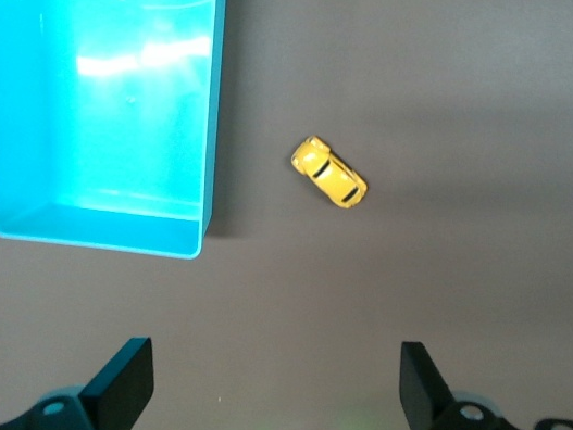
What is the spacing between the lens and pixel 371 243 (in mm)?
586

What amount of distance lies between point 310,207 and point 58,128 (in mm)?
344

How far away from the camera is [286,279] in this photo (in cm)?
60.7

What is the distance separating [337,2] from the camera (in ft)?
1.61

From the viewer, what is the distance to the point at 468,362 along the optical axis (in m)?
0.64

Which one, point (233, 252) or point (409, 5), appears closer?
point (409, 5)

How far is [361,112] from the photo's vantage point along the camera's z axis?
1.743 ft

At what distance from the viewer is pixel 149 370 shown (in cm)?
15.3

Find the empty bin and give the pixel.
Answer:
(95, 236)

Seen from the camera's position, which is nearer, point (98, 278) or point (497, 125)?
point (497, 125)

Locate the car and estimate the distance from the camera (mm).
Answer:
[329,172], 524 mm

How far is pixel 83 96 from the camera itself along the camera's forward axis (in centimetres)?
53.7

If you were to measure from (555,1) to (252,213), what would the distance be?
0.46 metres

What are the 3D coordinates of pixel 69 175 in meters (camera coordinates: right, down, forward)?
(-0.290, -0.053, 0.571)

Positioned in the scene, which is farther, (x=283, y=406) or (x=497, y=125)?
(x=283, y=406)

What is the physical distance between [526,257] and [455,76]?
10.91 inches

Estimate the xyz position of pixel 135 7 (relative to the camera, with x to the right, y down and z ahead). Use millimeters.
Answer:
(-180, -249, 503)

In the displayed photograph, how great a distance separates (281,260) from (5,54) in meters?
0.41

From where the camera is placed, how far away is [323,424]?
68.5 cm
